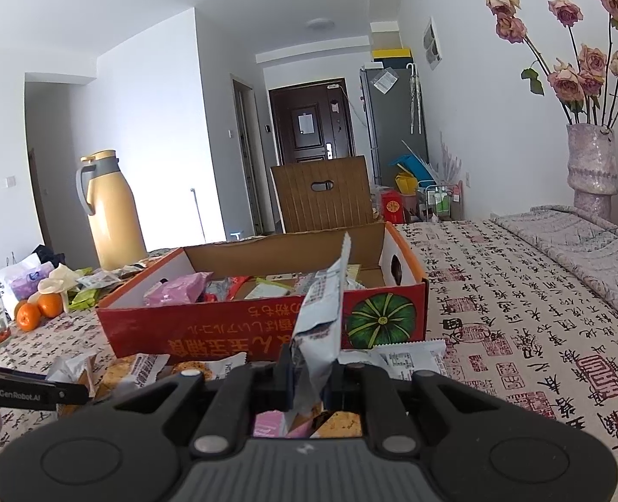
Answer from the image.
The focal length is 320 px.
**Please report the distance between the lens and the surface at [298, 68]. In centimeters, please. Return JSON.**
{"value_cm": 422.9}

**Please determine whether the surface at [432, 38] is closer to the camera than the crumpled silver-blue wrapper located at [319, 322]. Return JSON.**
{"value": false}

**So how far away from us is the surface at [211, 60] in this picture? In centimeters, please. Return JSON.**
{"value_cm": 269.8}

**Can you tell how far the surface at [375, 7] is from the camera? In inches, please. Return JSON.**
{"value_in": 101.5}

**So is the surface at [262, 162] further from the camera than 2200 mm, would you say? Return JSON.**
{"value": true}

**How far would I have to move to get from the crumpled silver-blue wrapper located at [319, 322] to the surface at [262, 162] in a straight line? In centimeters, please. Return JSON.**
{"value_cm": 414.5}

